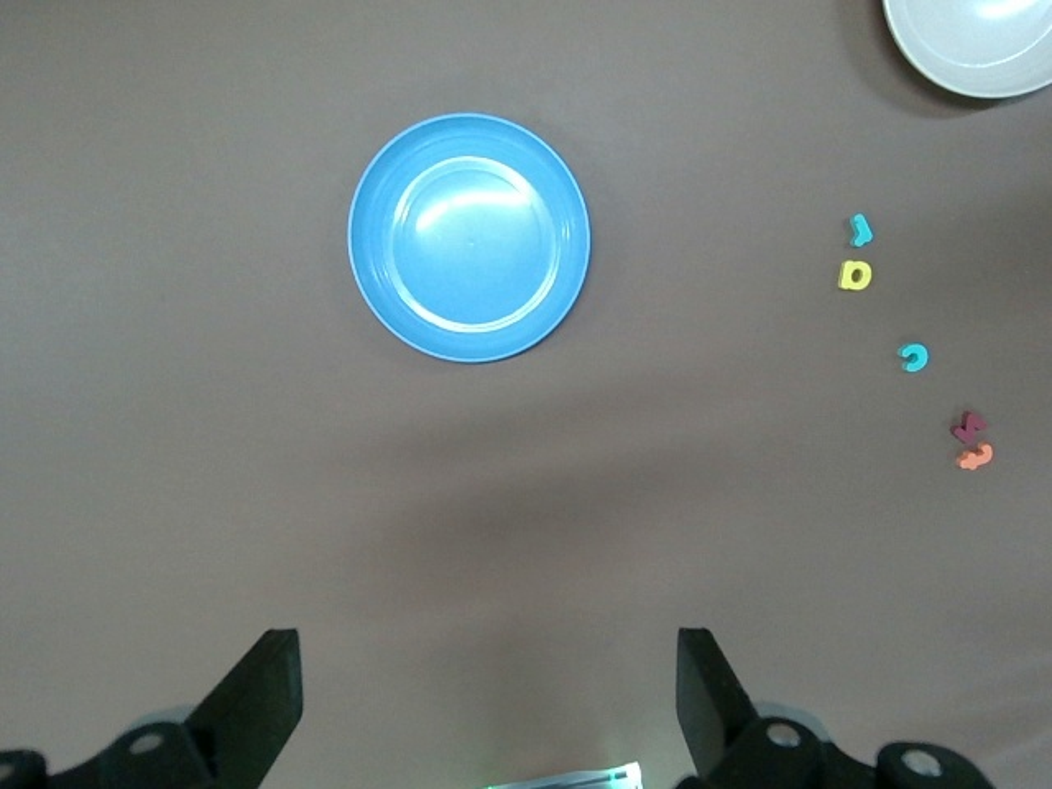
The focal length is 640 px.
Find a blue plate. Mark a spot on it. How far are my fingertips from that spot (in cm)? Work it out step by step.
Where the fingertips would meet: pixel (491, 642), depth ≈ 16.4 cm
Blue plate: pixel (469, 237), depth ≈ 53.6 cm
Forward = object depth − fingertip depth = 53.6 − 16.4 = 37.2 cm
Right of the fingertips ≈ -4.2 cm
Down from the fingertips ≈ -20.0 cm
Straight-line distance = √(forward² + right² + down²) = √(37.2² + (-4.2)² + (-20.0)²) = 42.4 cm
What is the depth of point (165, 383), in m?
0.563
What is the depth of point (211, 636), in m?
0.617
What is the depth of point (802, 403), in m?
0.575
